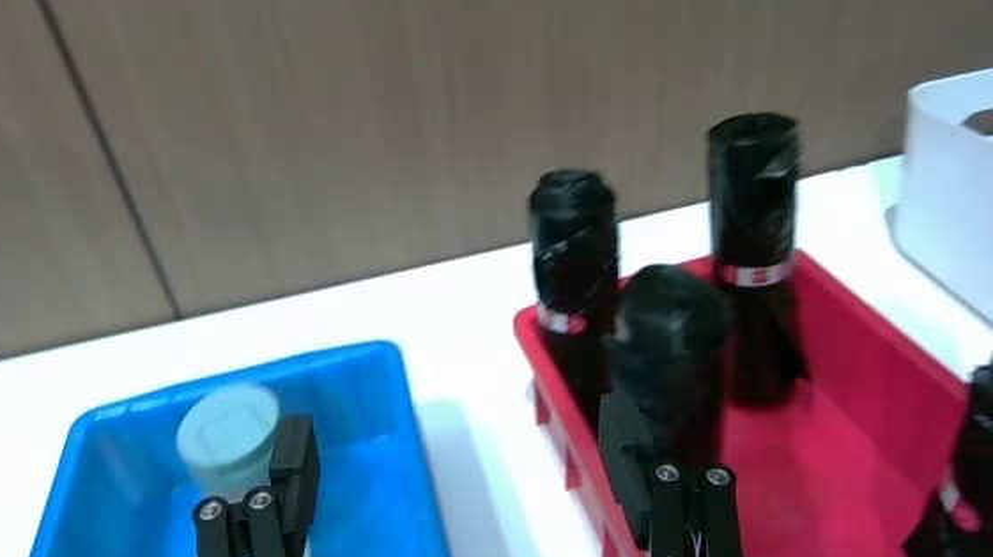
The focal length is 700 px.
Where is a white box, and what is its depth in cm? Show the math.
Pixel: (944, 225)
Edges: (943, 80), (943, 283)
Span in the image = 283 − 80 = 203 px
Real span ≈ 13.5 cm
Depth = focal length × real span ÷ span in the image = 700 × 13.5 ÷ 203 = 46.6 cm
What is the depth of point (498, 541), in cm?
35.4
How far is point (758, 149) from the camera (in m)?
0.326
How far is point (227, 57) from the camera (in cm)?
45.3
